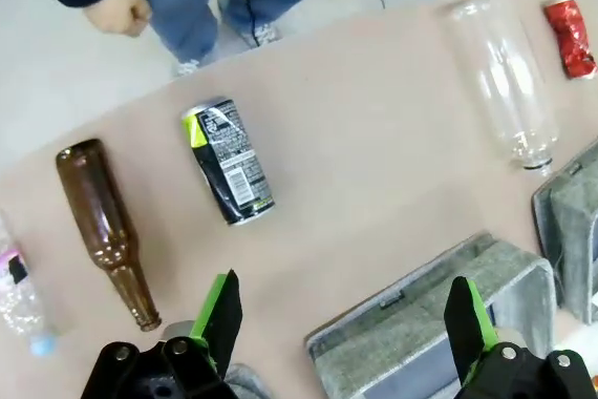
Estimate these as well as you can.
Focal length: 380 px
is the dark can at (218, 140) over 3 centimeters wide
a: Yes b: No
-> a
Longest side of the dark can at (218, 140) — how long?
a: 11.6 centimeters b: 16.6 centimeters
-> a
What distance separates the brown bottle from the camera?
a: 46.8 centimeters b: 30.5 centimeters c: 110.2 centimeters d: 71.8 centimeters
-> b
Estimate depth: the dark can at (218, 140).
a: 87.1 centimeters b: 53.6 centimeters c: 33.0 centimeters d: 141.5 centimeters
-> c
